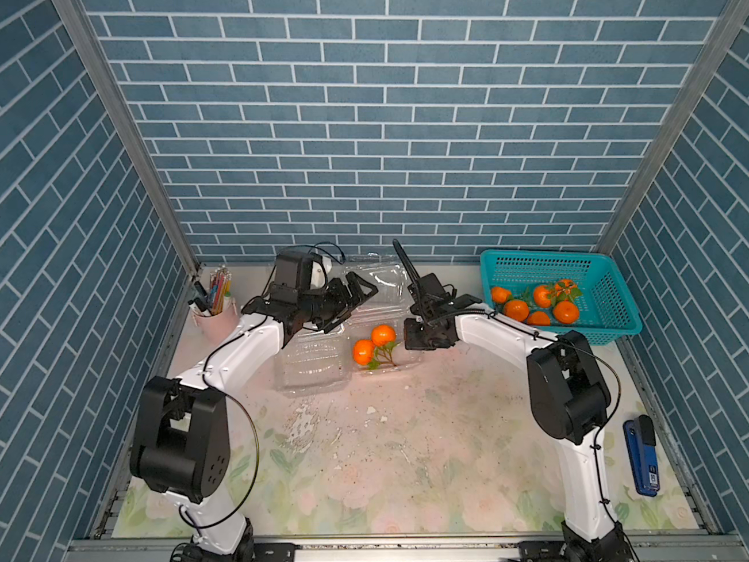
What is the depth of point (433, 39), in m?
0.810
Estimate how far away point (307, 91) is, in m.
0.889
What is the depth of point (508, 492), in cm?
83.9
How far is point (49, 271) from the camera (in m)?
0.721
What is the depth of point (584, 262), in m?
1.138
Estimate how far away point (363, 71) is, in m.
0.854
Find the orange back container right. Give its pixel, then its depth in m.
(565, 312), 1.076 m
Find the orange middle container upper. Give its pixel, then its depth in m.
(541, 293), 1.098 m
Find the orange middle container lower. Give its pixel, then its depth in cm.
(566, 285), 110.3 cm
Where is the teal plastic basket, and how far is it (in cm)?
(606, 314), 108.4 cm
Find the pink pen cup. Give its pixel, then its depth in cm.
(212, 327), 100.9 cm
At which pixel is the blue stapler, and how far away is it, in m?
(640, 431), 0.875 m
